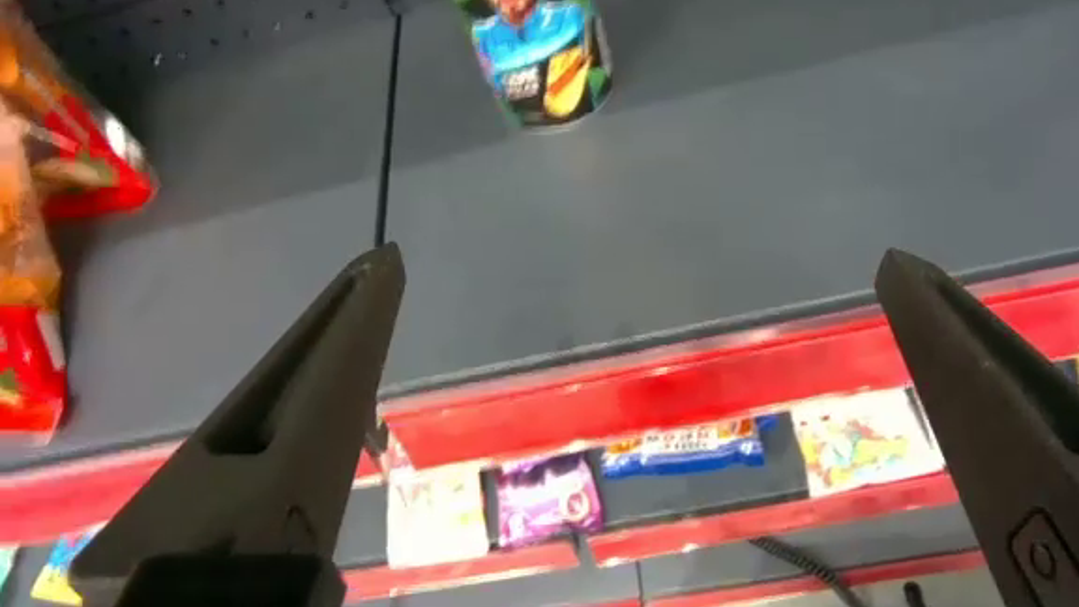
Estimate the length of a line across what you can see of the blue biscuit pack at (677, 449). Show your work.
True span: about 15.8 cm
Opposite edges: (602, 457), (759, 441)
Span in the image = sqrt((759 - 602)^2 + (457 - 441)^2) = 158 px
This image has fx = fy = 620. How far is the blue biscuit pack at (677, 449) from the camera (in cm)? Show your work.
Distance from the camera = focal length * true span / span in the image = 620 * 15.8 / 158 = 62.0 cm
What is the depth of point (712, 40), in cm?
34.4
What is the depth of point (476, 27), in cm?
28.5
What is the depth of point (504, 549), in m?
0.635
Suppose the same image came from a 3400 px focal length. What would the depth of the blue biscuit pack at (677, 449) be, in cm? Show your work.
Distance from the camera = focal length * true span / span in the image = 3400 * 15.8 / 158 = 340.0 cm
